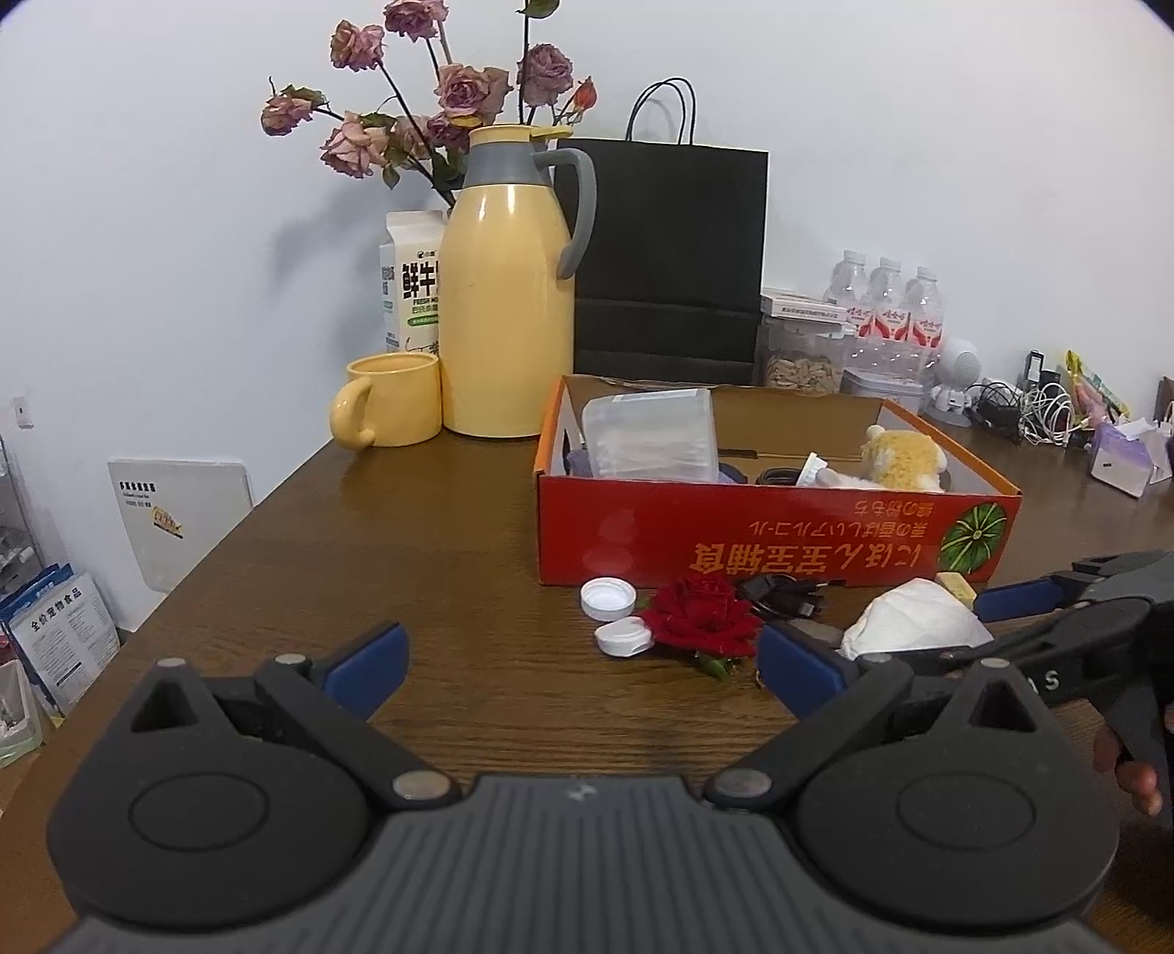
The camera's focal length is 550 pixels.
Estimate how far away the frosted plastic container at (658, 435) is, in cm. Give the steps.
Actual size ≈ 8.6 cm
Edges: (586, 444), (714, 434)
Size in pixels = √((714 − 586)² + (444 − 434)²) = 128 px
Distance from the camera = focal length × actual size / size in pixels = 550 × 8.6 / 128 = 37.0 cm
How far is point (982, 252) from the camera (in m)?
0.649
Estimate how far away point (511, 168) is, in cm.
45.4
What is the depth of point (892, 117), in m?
0.578
